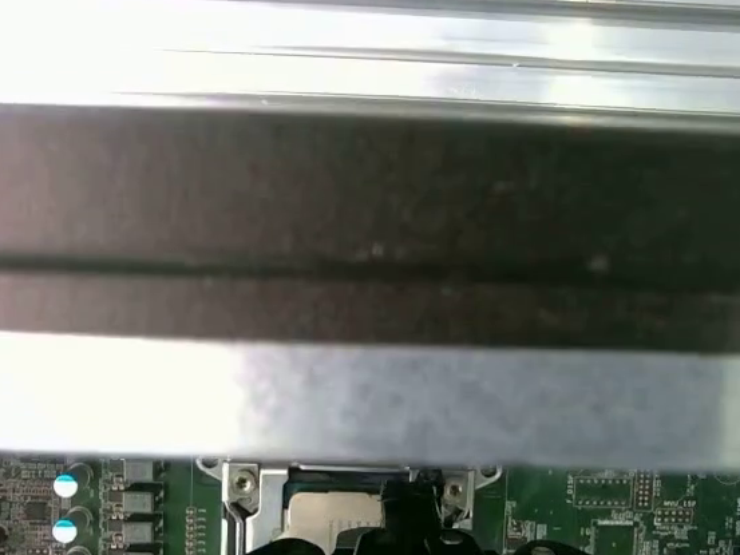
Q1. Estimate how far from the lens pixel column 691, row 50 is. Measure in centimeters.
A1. 19.6 cm.

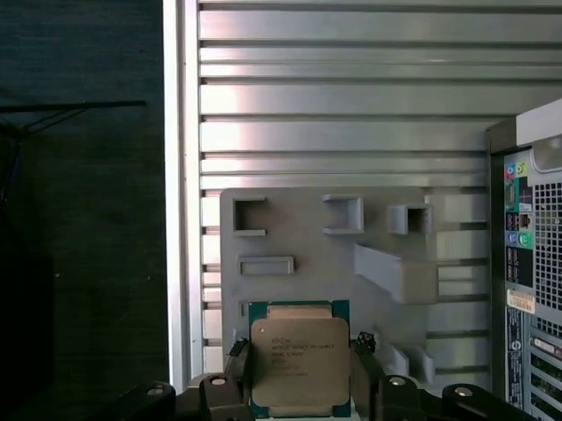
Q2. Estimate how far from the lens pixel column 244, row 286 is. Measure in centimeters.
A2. 36.5 cm.

